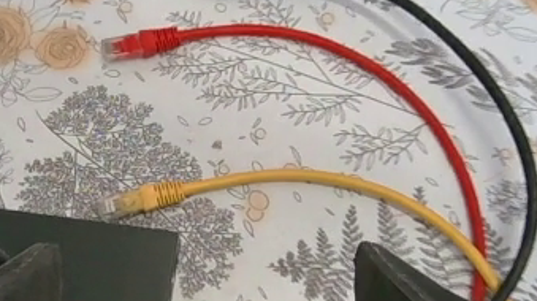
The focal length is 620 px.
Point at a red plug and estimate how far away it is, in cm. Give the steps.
Location: (143, 45)
Endpoints: (104, 54), (179, 36)
Span in the image = √((179 − 104)² + (54 − 36)²) = 77 px
Physical span ≈ 4.5 cm
Distance from the camera = focal length × physical span ÷ span in the image = 620 × 4.5 ÷ 77 = 36.2 cm
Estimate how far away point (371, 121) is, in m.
0.338
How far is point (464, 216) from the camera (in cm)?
32.1
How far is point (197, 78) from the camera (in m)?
0.348
